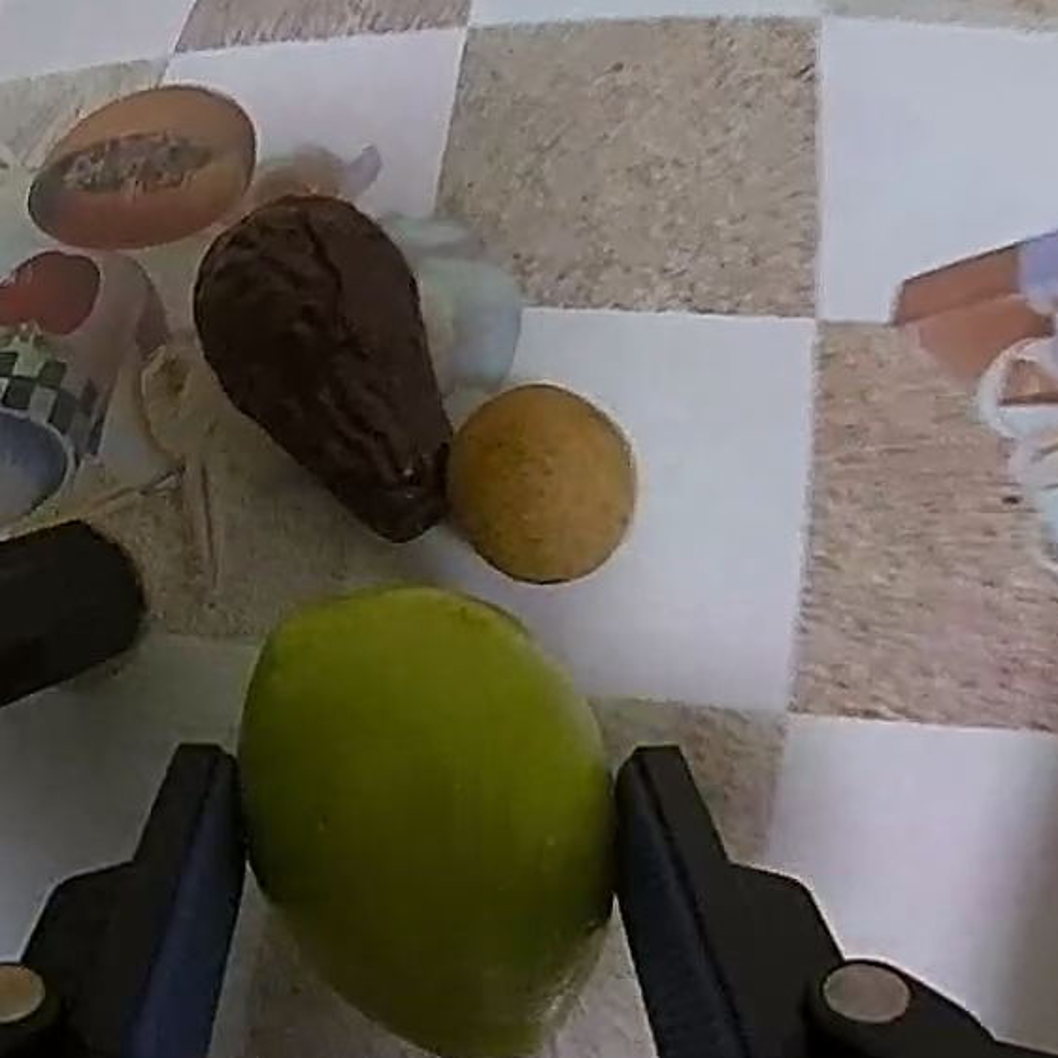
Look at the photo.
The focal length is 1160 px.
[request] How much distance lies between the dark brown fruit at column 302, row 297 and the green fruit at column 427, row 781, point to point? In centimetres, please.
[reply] 8
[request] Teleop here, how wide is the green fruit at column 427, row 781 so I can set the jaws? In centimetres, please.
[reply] 4
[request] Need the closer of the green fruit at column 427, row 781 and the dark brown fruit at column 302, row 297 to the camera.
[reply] green fruit
